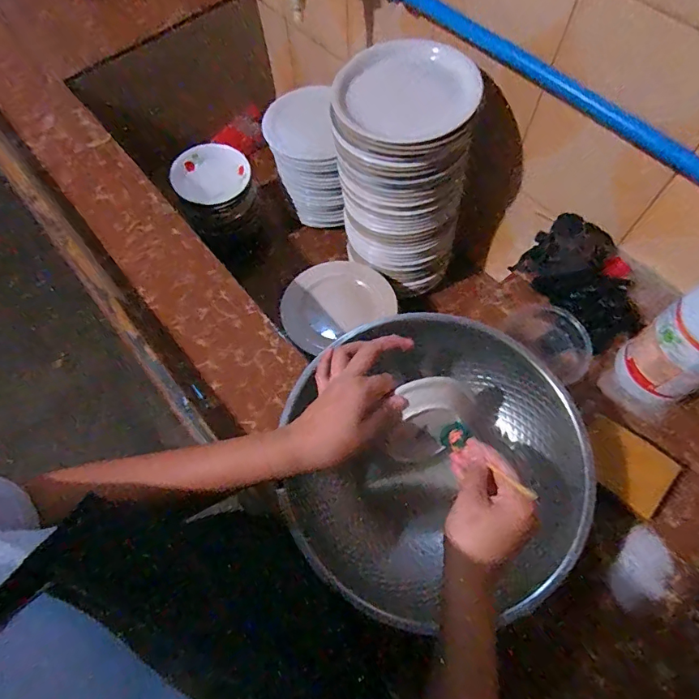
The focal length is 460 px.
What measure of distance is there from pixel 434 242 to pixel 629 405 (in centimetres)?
38.8

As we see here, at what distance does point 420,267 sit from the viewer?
0.850 meters

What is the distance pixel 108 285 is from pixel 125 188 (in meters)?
0.242

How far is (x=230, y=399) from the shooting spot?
590 mm

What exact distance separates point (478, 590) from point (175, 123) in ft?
4.121

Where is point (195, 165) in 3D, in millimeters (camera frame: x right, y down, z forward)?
(-298, -356, 892)

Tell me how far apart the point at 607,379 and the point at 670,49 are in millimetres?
377

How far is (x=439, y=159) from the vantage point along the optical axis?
0.622 m

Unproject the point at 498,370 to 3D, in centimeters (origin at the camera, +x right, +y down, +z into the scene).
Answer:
(17.7, 2.5, 54.7)

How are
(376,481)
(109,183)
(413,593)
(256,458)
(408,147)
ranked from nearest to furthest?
(256,458) → (413,593) → (376,481) → (408,147) → (109,183)

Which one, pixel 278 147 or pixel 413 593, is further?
pixel 278 147

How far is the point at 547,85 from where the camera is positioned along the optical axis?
608 mm

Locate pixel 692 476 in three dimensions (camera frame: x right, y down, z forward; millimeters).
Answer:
(401, 149, 539)

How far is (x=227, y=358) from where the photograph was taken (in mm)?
620

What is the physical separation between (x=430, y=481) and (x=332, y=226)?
25.21 inches

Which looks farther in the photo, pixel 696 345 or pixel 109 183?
pixel 109 183

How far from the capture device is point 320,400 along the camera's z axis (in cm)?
44.4

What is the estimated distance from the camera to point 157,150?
50.00 inches

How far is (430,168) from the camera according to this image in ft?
2.085

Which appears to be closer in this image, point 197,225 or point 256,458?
point 256,458

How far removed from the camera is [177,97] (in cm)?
113.2

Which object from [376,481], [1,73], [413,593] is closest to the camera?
[413,593]

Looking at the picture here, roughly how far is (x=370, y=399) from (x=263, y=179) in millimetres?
832
